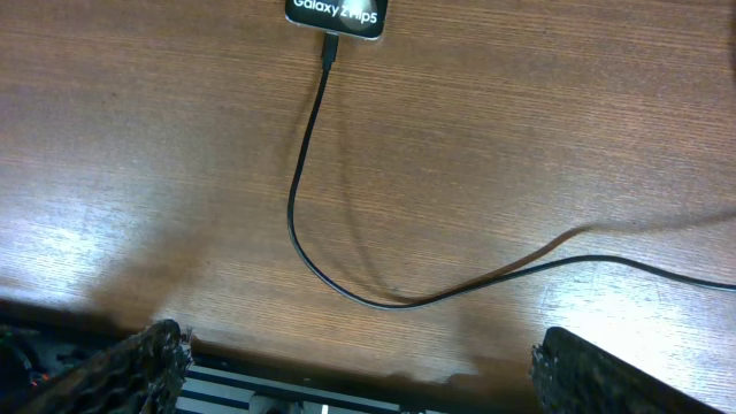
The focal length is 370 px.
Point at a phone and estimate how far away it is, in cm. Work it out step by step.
Position in the image: (353, 17)
Opposite edges: (289, 20), (384, 20)
Span in pixels = 384 − 289 = 95 px
Physical span ≈ 7.0 cm
Distance from the camera = focal length × physical span ÷ span in pixels = 370 × 7.0 ÷ 95 = 27.3 cm
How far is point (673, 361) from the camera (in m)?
0.291
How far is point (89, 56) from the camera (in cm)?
30.7
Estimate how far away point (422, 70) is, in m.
0.278
